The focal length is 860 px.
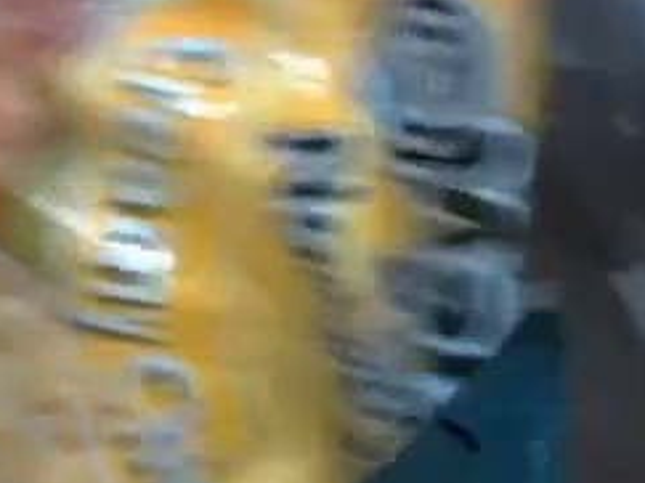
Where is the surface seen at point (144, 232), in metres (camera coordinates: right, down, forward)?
(-0.022, -0.001, 0.122)

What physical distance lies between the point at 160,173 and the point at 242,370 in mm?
28

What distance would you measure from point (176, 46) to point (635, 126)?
0.072 meters

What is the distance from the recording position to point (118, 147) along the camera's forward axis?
12.1cm

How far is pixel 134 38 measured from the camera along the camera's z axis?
121mm

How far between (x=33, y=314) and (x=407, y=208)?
0.052 meters

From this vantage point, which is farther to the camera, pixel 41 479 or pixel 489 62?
pixel 41 479

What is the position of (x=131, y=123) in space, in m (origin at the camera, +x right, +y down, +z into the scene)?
(-0.024, -0.015, 0.120)

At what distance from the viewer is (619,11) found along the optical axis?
13.3cm

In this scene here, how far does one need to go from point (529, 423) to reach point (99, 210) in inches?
2.80

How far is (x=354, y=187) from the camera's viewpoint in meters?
0.115

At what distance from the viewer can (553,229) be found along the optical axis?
13.9 cm

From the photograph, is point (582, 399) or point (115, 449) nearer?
point (115, 449)

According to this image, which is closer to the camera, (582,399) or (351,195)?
(351,195)

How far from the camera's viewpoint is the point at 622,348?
0.145m

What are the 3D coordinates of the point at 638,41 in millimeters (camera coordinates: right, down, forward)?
(51, -33, 134)

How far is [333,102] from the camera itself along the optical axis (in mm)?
114

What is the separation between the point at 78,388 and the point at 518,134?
0.068m

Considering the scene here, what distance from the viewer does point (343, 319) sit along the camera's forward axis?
4.65 inches

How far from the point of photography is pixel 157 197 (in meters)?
0.120

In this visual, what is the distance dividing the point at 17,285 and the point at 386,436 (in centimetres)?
5.3
